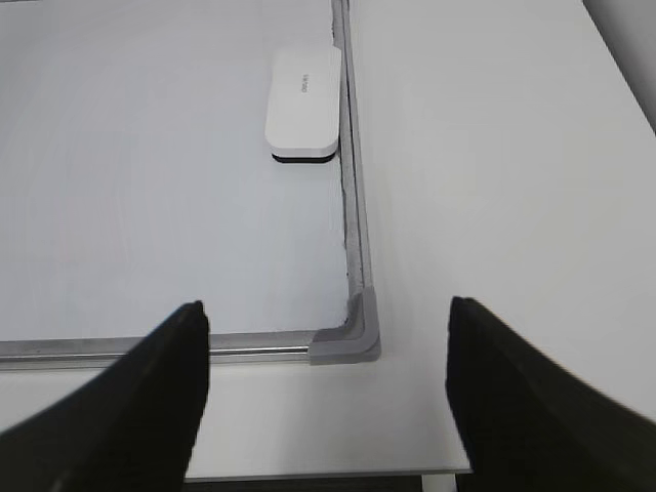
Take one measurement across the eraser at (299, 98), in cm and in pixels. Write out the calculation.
Real size ~ 6.3 cm
Edge pixels: (268, 98), (339, 100)
Size in the image = sqrt((339 - 268)**2 + (100 - 98)**2) = 71 px
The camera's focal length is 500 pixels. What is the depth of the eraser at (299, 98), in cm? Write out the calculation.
Depth = focal length * real size / size in the image = 500 * 6.3 / 71 = 44.4 cm
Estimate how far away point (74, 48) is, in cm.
51.9
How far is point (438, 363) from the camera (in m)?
0.328
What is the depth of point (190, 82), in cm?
48.6
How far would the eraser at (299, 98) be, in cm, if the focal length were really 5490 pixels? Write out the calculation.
Depth = focal length * real size / size in the image = 5490 * 6.3 / 71 = 487.1 cm
